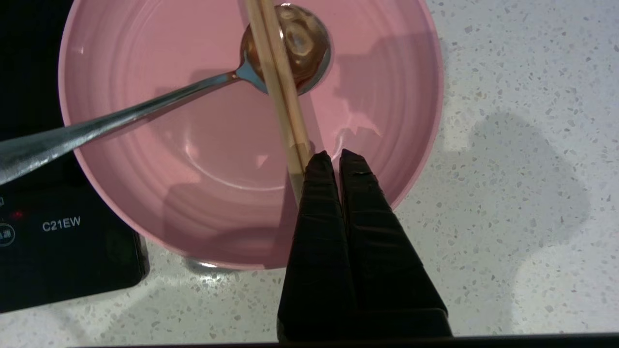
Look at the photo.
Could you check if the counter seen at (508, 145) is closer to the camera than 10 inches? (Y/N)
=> Y
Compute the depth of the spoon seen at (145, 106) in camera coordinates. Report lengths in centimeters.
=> 17.3 centimeters
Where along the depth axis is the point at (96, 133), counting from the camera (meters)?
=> 0.165 meters
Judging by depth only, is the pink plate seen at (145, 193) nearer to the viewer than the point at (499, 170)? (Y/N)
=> Y
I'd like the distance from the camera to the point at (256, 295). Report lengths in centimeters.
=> 18.5 centimeters
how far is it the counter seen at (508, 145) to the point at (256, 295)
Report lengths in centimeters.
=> 18.4 centimeters
